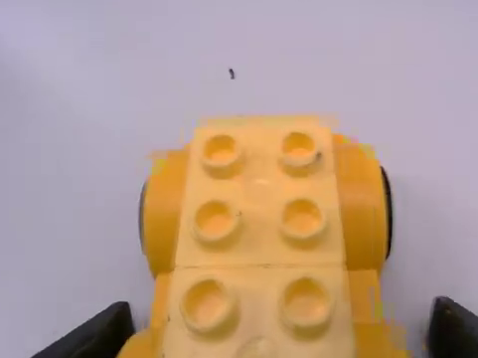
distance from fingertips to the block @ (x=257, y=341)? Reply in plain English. From the end effector fingertips to the block @ (x=257, y=341) it is 1.4 inches.
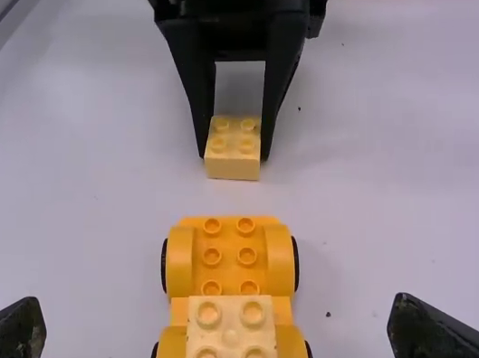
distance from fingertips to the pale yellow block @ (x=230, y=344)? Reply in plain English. From the end effector fingertips to the pale yellow block @ (x=230, y=344) it is 1.3 inches.
